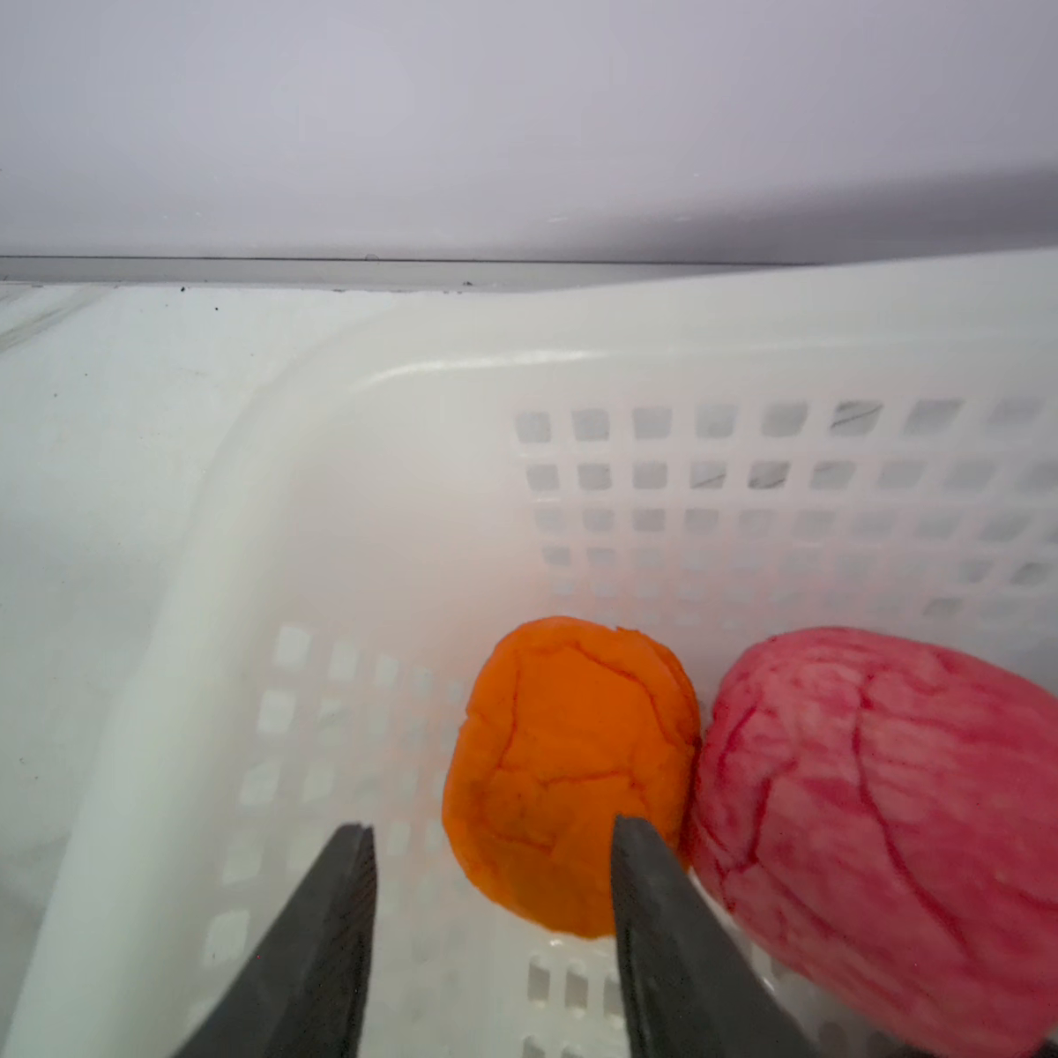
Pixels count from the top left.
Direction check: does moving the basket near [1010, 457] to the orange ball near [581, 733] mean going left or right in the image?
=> Left
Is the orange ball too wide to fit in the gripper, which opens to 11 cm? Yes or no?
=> No
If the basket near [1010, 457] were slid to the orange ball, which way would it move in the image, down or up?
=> Down
